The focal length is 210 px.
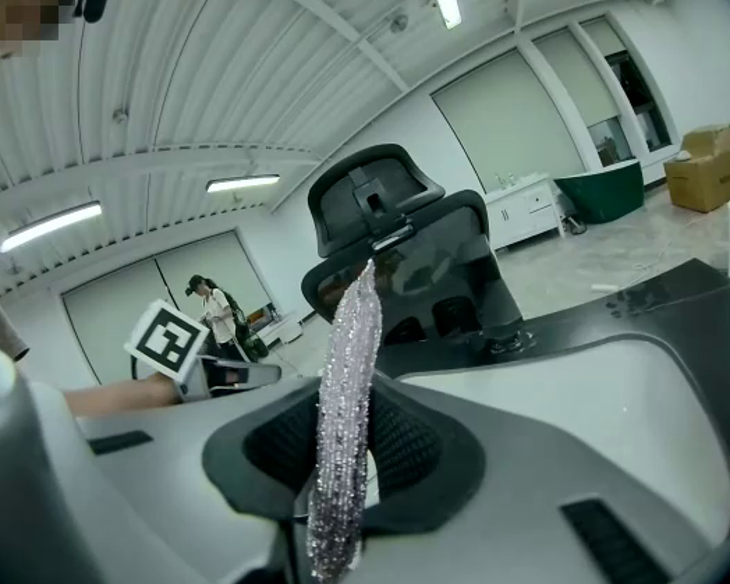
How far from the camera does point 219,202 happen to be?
3.148 metres

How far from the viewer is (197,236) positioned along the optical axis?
3135 millimetres

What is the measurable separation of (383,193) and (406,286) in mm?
245

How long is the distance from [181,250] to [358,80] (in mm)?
3979

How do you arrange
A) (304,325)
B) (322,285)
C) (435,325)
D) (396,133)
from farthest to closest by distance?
1. (304,325)
2. (396,133)
3. (435,325)
4. (322,285)

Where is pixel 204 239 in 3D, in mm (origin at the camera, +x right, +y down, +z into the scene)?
(-3105, -984, 3353)

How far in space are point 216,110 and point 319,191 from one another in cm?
220.6

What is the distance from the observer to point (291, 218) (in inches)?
171.00

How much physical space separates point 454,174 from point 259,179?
282.2 cm

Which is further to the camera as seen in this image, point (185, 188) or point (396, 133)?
point (396, 133)

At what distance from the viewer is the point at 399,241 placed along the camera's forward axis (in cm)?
43.1

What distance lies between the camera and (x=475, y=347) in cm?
34.4

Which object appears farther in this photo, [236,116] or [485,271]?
[236,116]

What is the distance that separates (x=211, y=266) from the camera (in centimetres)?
342.8

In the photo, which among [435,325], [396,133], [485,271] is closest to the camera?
[485,271]

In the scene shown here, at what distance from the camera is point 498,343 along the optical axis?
11.88 inches

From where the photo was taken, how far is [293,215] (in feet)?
14.094

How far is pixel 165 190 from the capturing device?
6.240ft

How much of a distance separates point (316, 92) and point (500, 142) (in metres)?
2.479

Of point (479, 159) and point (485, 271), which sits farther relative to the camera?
point (479, 159)

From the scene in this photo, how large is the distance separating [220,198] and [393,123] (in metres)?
3.181

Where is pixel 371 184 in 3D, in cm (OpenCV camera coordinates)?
(1.4, -21.6, 39.3)

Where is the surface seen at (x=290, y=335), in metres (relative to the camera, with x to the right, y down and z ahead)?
(-1.360, 0.807, 3.709)
